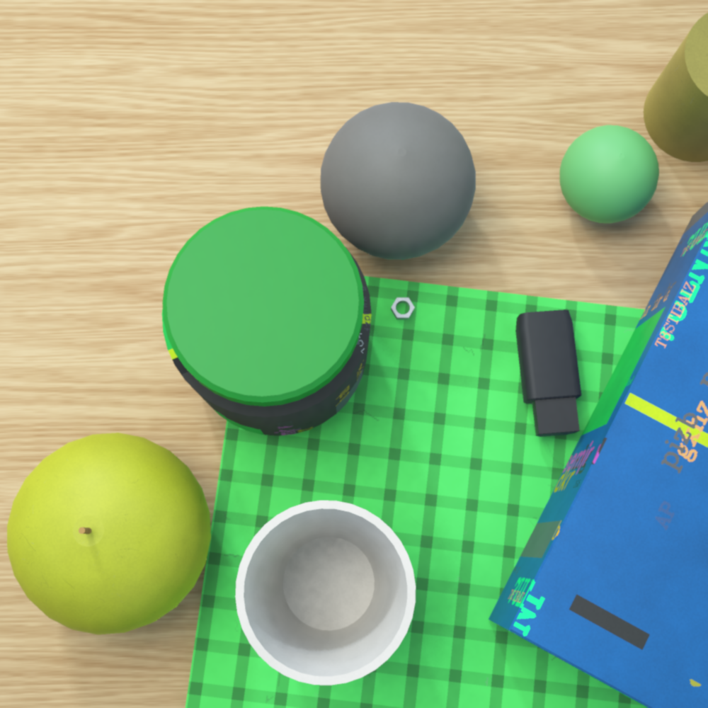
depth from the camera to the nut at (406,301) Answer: 481 mm
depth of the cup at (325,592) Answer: 456 mm
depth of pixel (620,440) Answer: 414 mm
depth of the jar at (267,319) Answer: 385 mm
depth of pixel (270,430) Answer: 444 mm
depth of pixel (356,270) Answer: 390 mm
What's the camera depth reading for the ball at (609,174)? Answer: 454 mm
